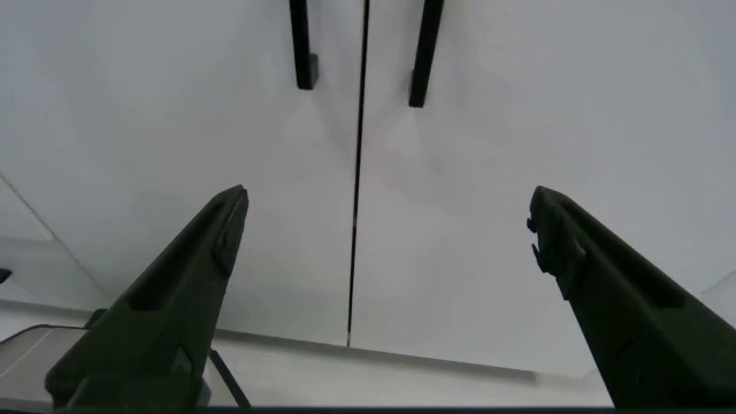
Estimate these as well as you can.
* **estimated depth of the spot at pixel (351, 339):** 60.0cm.
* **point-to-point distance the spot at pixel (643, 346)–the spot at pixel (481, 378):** 65.9cm.
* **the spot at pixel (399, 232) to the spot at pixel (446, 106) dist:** 15.8cm.
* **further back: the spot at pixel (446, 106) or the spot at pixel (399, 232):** The spot at pixel (399, 232).
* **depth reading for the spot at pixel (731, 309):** 41.9cm.
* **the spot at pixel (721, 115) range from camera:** 25.8cm.
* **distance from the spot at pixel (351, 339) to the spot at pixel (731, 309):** 48.2cm.
